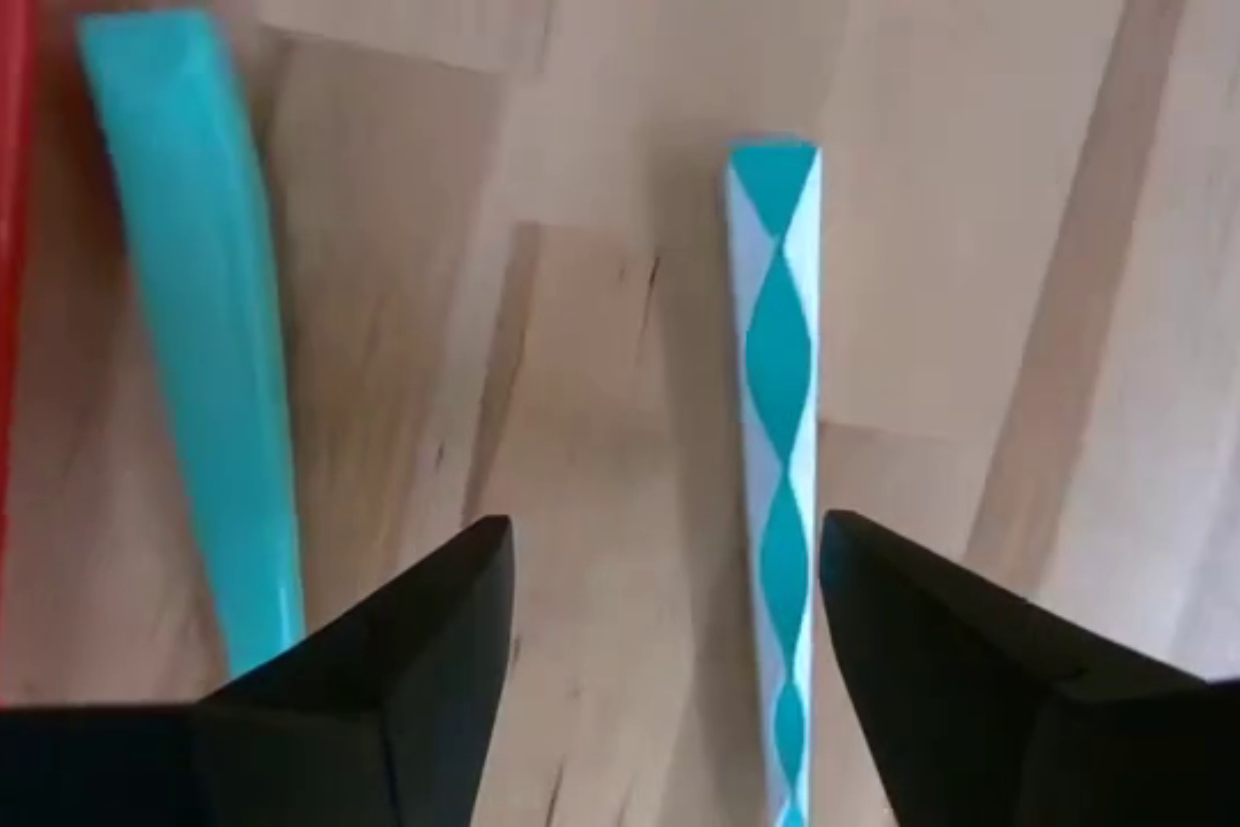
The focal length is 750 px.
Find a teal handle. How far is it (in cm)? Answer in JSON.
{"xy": [155, 53], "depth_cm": 10.3}
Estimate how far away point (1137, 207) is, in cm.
12.7
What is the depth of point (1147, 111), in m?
0.125
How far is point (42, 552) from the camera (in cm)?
12.6
